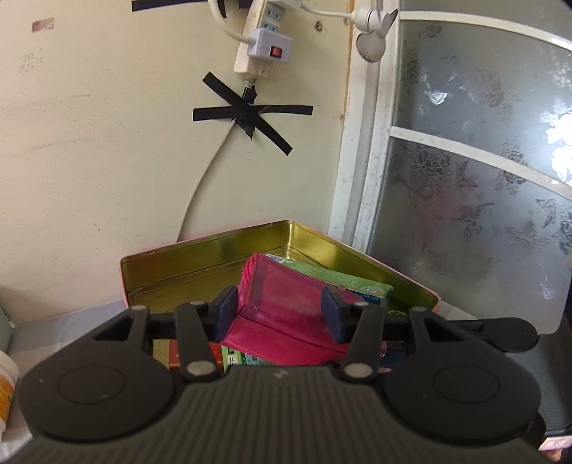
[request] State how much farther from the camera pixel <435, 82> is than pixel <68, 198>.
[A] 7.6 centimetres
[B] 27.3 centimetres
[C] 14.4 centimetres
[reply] C
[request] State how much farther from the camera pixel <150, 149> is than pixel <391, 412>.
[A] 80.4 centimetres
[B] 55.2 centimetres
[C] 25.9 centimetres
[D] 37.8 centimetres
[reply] C
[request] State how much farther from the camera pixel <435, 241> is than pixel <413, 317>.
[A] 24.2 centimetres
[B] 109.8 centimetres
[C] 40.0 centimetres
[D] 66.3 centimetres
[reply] C
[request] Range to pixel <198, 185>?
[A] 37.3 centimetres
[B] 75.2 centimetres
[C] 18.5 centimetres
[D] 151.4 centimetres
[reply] A
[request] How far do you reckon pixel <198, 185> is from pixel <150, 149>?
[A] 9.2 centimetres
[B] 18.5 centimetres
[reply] A
